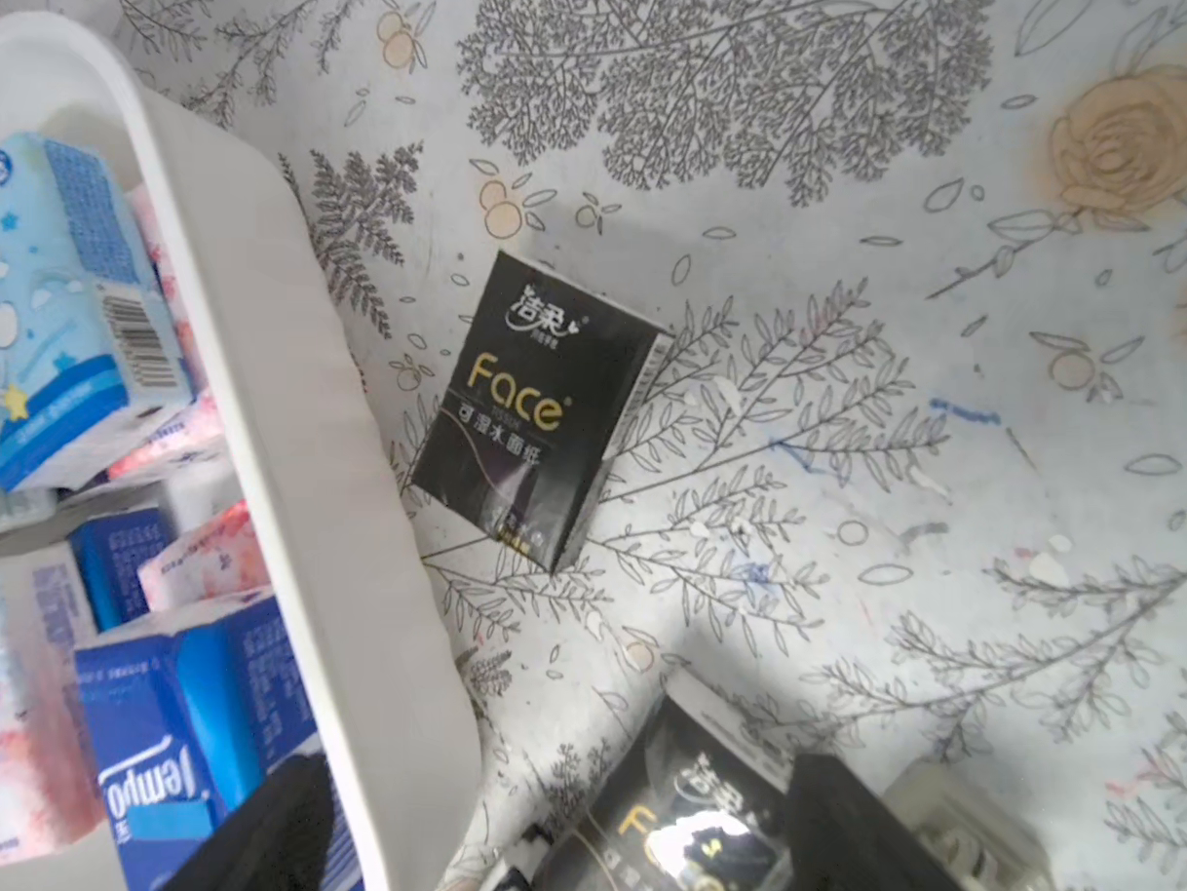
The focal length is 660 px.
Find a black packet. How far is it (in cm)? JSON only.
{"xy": [563, 358], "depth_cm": 15.5}
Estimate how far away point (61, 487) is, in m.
0.203
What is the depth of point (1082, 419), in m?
0.139
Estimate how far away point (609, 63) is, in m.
0.172
